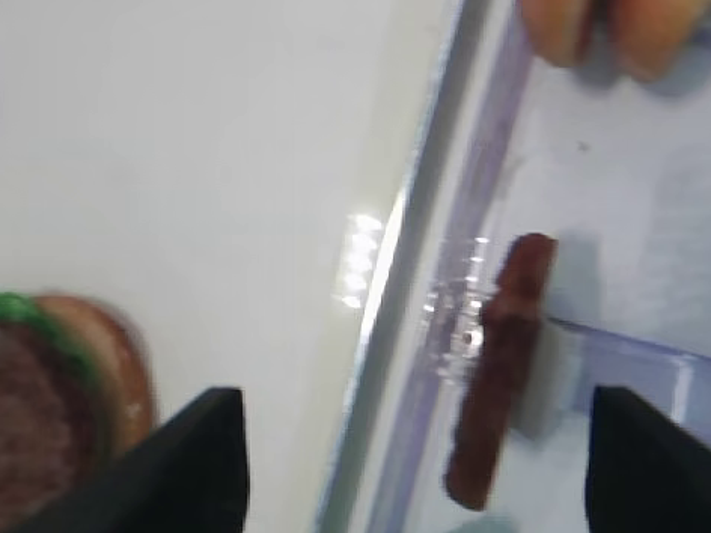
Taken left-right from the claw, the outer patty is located 16 cm left.
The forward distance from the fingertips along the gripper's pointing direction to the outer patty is 15 cm.
